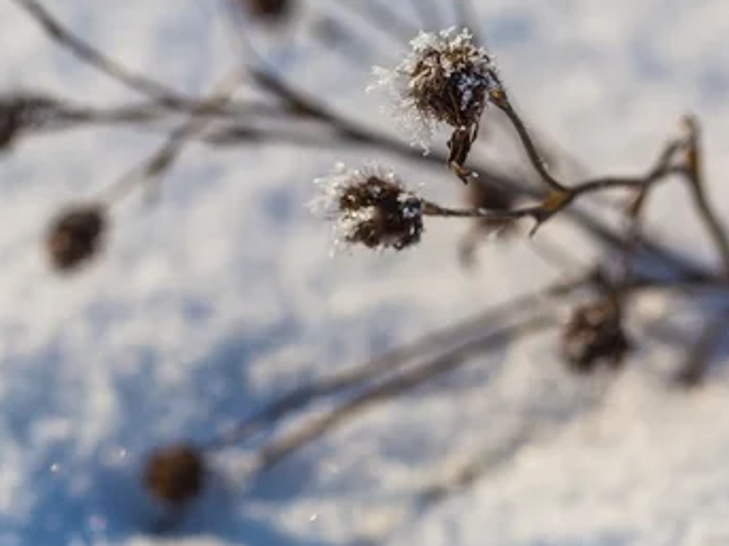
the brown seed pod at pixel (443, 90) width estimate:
1.4 centimetres
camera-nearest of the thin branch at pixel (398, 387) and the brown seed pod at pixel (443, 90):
the brown seed pod
